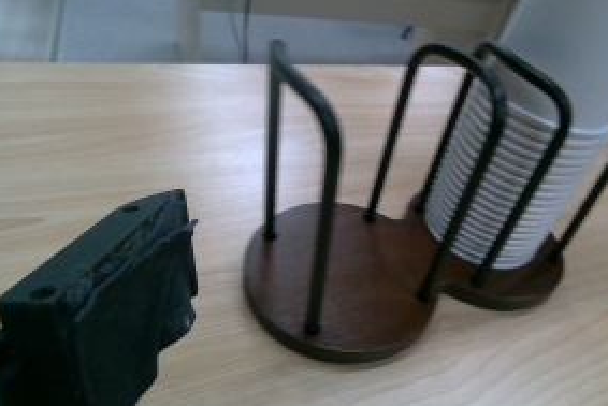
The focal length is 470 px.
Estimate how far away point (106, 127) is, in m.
0.327
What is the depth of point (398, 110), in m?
0.248
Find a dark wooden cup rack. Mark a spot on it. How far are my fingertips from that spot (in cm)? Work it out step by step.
Where the fingertips would meet: pixel (407, 233), depth ≈ 11.4 cm
Dark wooden cup rack: pixel (349, 271), depth ≈ 25.3 cm
Ahead = object depth − fingertip depth = 25.3 − 11.4 = 13.9 cm
Right of the fingertips ≈ -1.9 cm
Down from the fingertips ≈ 3.0 cm
Distance = √(ahead² + right² + down²) = √(13.9² + (-1.9)² + 3.0²) = 14.3 cm
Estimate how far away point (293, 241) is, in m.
0.262
